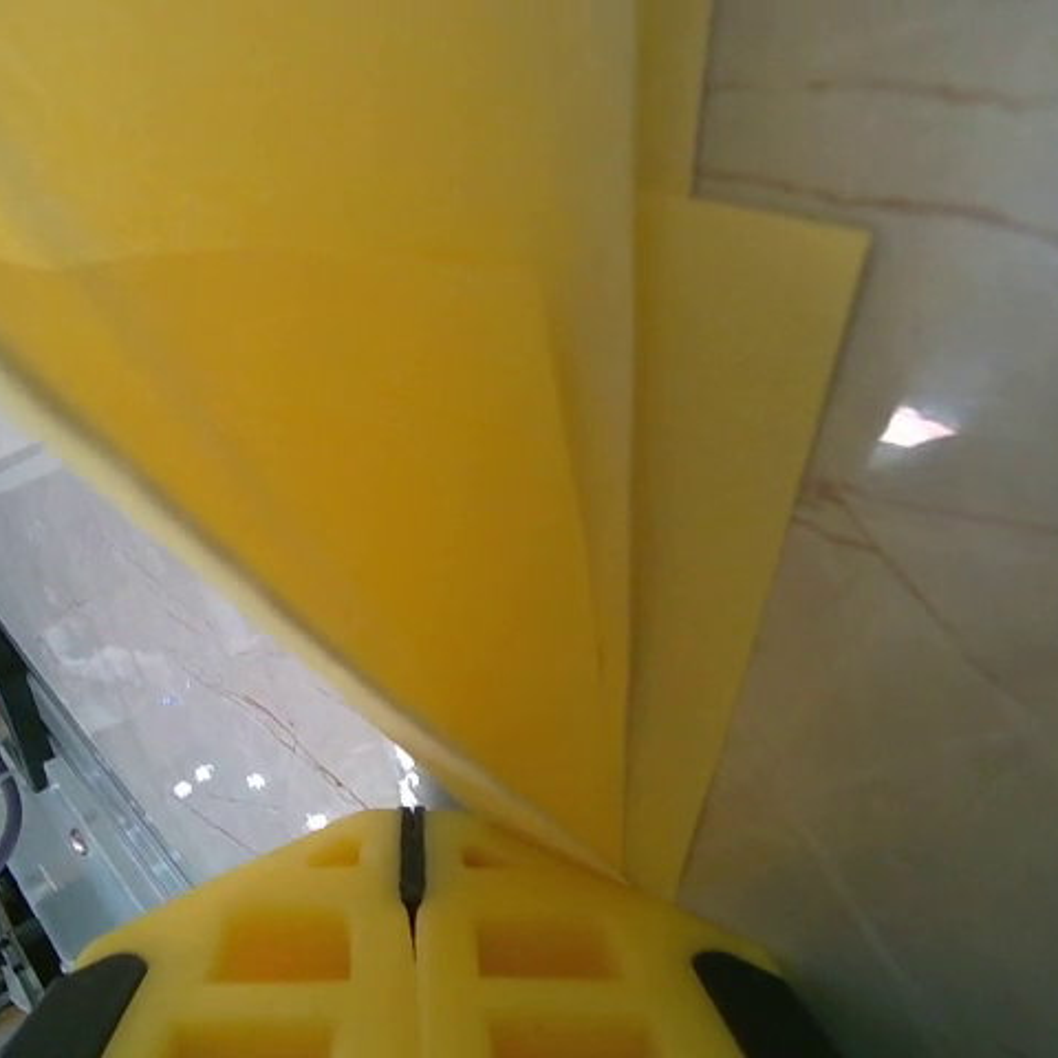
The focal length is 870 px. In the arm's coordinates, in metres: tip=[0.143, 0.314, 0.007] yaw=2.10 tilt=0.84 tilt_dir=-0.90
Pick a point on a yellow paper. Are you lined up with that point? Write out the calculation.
Yellow paper: pixel (746, 292)
Where the gripper would land, going straight down: (447, 835)
Offset right in the picture ≈ 0.023 m
Offset up in the picture ≈ 0.065 m
Picture right, in the arm's axes = (cos(yaw), sin(yaw)) = (cos(2.10), sin(2.10)) = (-0.505, 0.863)
Picture up, in the arm's axes = (-sin(yaw), cos(yaw)) = (-0.863, -0.505)
Move = offset right * picture right + offset up * picture up = 0.023 * (-0.505, 0.863) + 0.065 * (-0.863, -0.505) = (-0.068, -0.013) m
New position = tip + move = (0.143, 0.314) + (-0.068, -0.013) = (0.075, 0.301) m
Distance to move = sqrt((-0.068)^2 + (-0.013)^2) = 0.069 m
Lined up (within 0.02 m)? 0.069 >= 0.02, so no
